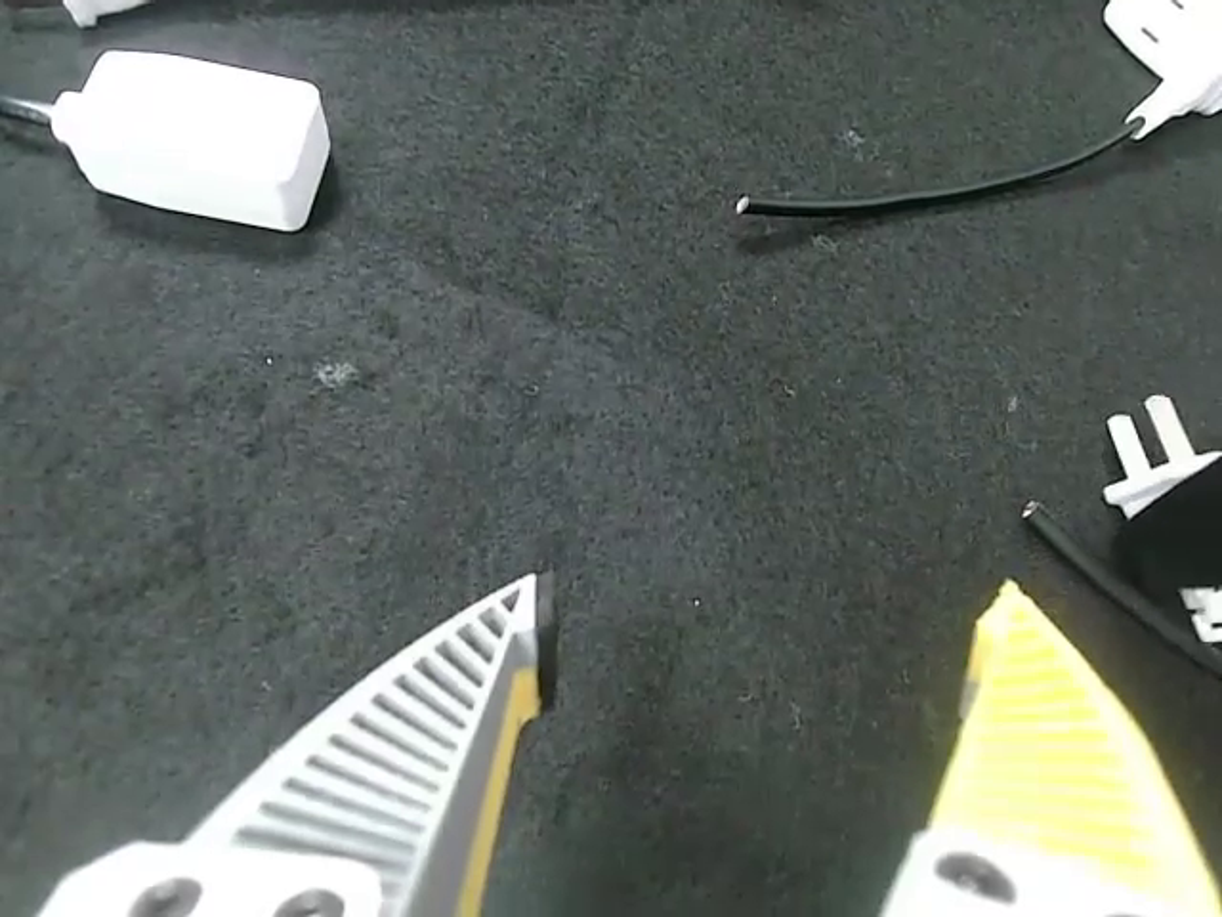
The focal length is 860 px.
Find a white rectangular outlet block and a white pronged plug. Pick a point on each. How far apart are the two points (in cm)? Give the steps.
White rectangular outlet block: pixel (193, 140), depth ≈ 18.4 cm
White pronged plug: pixel (1158, 482), depth ≈ 19.3 cm
Difference in the image plane ≈ 22.2 cm
Depth difference = 19.3 - 18.4 = 0.9 cm
Straight-line distance = sqrt(difference in the image plane^2 + depth difference^2) = sqrt(22.2^2 + 0.9^2) = 22.2 cm
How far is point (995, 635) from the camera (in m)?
0.13
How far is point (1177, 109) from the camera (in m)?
0.25
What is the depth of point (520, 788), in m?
0.15
